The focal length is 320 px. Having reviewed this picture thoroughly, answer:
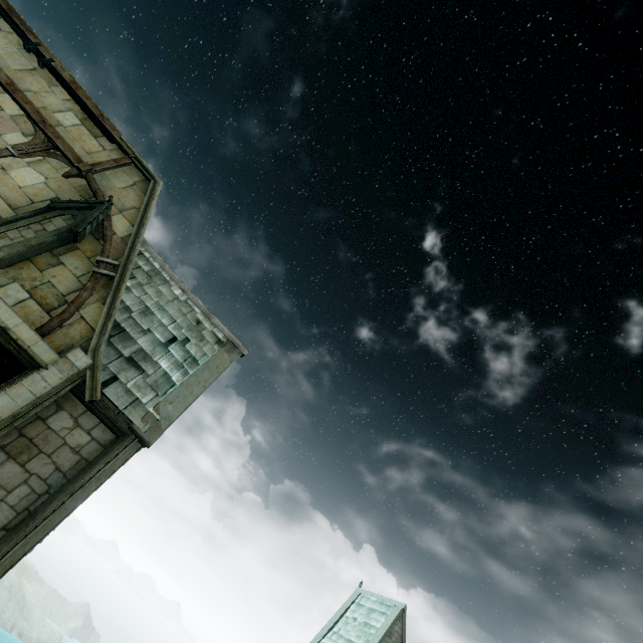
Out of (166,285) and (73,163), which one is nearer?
(73,163)

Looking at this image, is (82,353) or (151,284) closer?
(82,353)

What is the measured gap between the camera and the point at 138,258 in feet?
39.2

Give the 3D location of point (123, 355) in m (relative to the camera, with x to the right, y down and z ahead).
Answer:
(-5.84, 0.99, 9.47)

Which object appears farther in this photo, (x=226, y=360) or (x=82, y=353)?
(x=226, y=360)

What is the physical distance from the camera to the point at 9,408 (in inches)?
274

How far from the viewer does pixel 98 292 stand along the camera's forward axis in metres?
9.11

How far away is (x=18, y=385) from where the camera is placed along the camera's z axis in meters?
7.17

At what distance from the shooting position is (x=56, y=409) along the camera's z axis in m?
7.87

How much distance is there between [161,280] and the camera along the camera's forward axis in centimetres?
1221

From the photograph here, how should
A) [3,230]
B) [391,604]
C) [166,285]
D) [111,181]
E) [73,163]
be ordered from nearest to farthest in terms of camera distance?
[3,230] → [73,163] → [111,181] → [166,285] → [391,604]

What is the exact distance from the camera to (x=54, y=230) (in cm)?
859

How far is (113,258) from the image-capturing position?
967 centimetres

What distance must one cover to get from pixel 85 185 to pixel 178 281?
4179mm

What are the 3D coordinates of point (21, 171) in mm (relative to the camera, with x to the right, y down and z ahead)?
(-8432, -4223, 9039)

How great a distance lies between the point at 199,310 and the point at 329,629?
94.4ft

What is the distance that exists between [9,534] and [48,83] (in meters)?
12.9

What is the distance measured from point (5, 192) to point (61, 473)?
7504 millimetres

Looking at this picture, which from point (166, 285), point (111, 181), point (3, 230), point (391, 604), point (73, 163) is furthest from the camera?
point (391, 604)

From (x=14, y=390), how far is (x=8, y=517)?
2643 mm

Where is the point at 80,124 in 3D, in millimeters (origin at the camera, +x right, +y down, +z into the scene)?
(-7940, -6515, 10609)

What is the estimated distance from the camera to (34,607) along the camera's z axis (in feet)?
262

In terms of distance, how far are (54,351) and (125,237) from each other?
4086 millimetres
